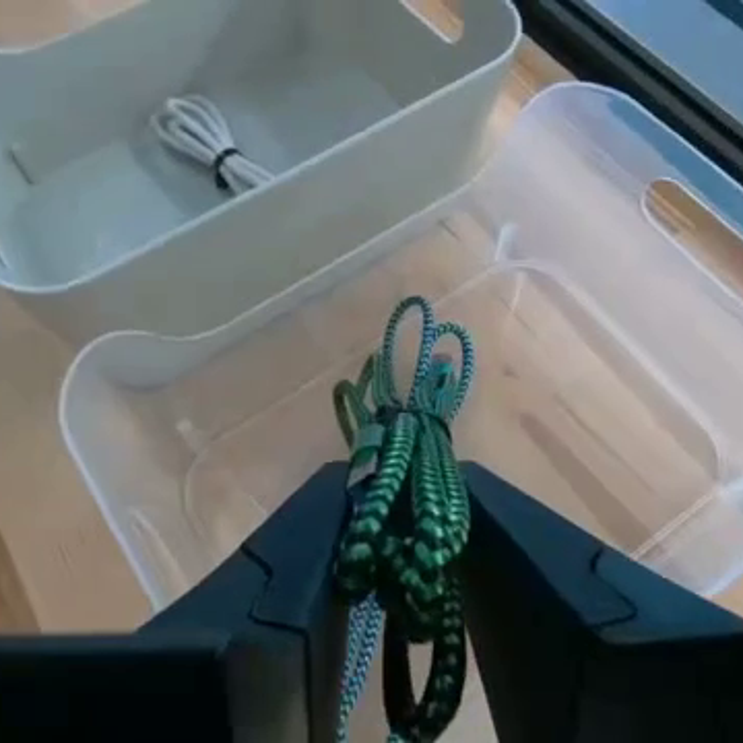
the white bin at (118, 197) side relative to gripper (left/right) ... left
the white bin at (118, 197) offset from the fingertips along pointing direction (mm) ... 212
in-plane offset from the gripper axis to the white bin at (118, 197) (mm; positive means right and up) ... -112, 25
